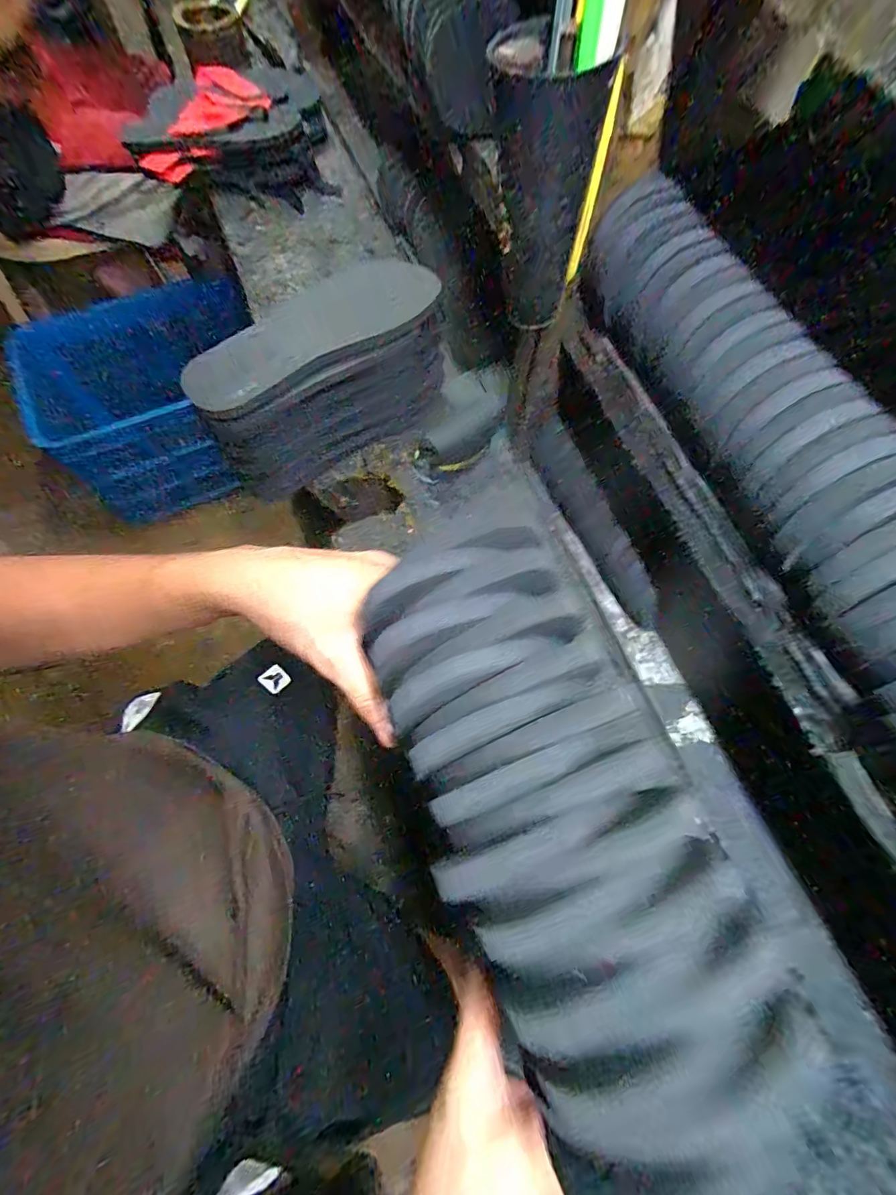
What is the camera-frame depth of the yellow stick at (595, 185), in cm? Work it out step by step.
Edges: (626, 56), (568, 289)
Physical size across the view ≈ 15.5 cm
Size in the image = √((626 - 568)² + (289 - 56)²) = 240 px
Focal length ≈ 460 px
Distance = focal length × physical size / size in the image = 460 × 15.5 / 240 = 29.7 cm
